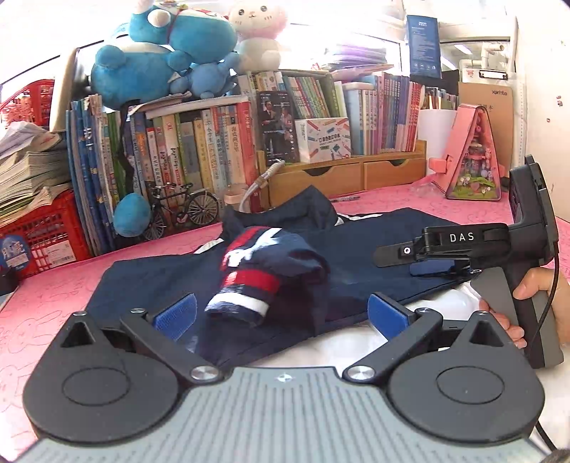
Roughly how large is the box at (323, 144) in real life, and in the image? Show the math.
Actual size: about 9.3 cm
Endpoints: (322, 118), (325, 161)
Apparent size = sqrt((325 - 322)^2 + (161 - 118)^2) = 43 px
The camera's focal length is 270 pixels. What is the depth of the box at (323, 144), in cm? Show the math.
Distance from the camera = focal length * actual size / apparent size = 270 * 9.3 / 43 = 58.4 cm
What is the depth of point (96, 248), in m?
0.406
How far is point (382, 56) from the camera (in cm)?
61.5
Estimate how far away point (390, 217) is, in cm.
42.9
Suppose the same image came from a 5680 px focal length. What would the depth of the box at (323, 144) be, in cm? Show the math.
Distance from the camera = focal length * actual size / apparent size = 5680 * 9.3 / 43 = 1228.5 cm
